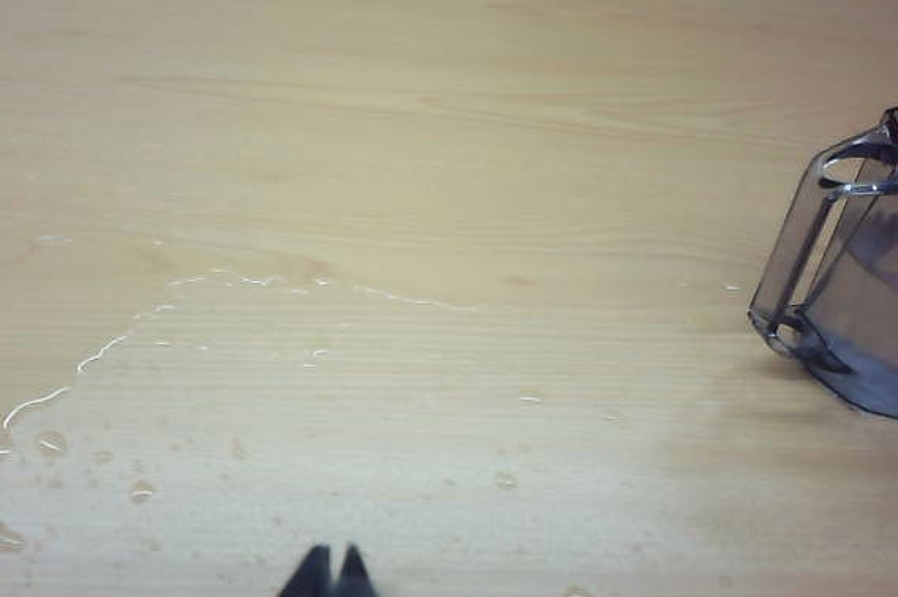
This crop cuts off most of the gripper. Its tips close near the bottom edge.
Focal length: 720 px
The distance from the fingertips to the mug seen at (x=838, y=288) is 258 mm.
